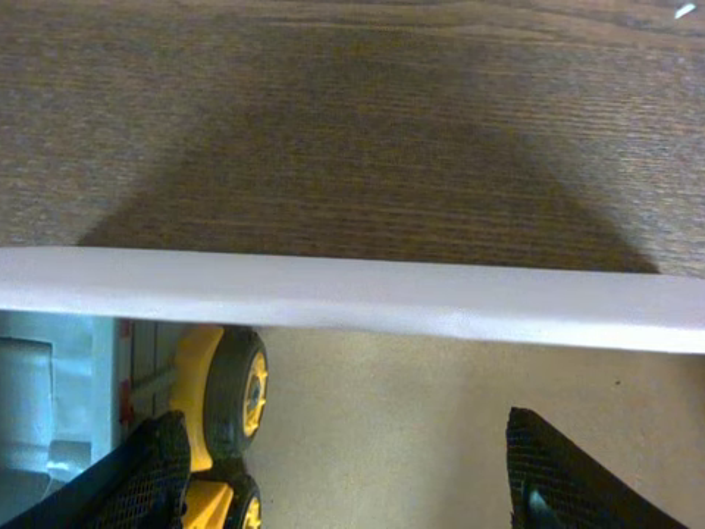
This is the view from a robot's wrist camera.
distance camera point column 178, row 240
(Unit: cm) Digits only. 14.9
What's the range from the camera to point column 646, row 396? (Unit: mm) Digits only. 148
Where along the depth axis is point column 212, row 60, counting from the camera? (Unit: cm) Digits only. 14.5
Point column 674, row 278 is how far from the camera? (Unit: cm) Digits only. 14.2
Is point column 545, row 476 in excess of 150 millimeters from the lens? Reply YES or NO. NO
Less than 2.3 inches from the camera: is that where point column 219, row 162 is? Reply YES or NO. NO
